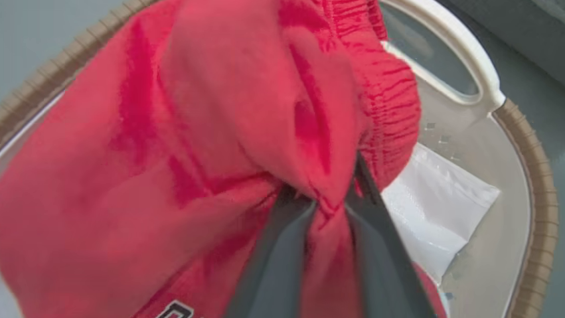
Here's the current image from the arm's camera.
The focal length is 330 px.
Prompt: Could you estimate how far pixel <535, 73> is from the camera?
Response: 33.5 centimeters.

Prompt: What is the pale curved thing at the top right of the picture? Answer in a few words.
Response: A basket handle

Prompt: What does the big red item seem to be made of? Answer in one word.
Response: Fabric

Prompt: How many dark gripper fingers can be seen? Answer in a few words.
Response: Two fingers

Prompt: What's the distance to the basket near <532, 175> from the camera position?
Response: 15.4 centimeters.

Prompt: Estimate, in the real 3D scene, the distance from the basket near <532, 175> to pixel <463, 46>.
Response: 7.8 centimeters.

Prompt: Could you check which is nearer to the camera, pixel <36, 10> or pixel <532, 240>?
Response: Pixel <532, 240>.

